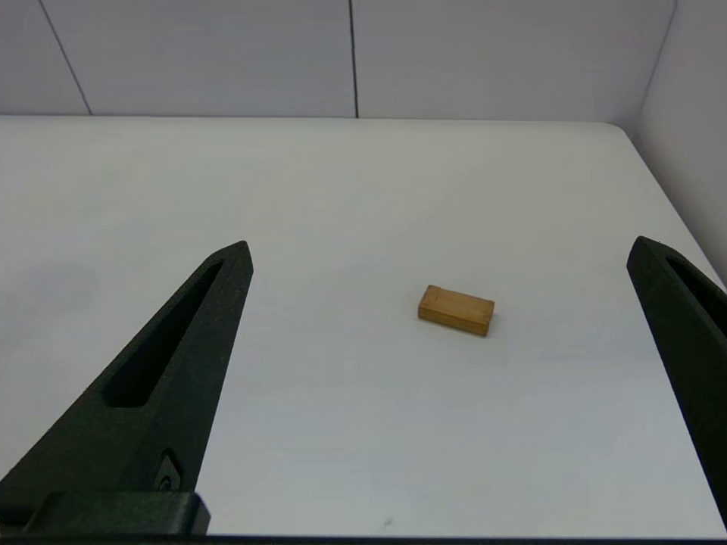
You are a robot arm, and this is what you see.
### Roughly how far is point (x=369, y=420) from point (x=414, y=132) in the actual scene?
16.9 inches

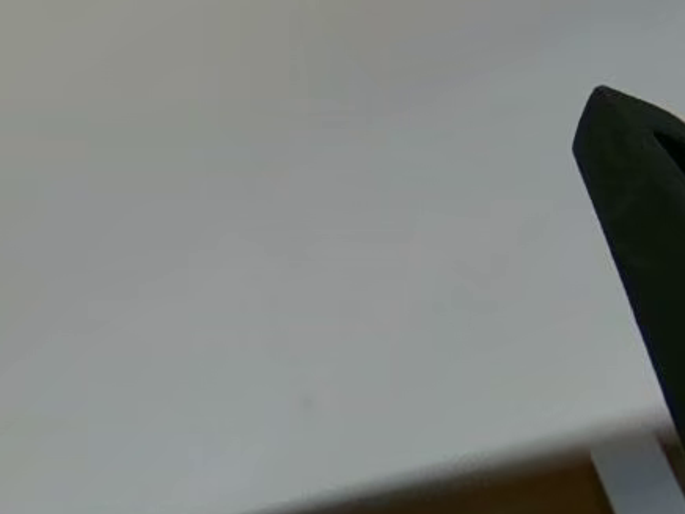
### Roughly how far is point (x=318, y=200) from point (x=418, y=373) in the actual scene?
3.2 inches

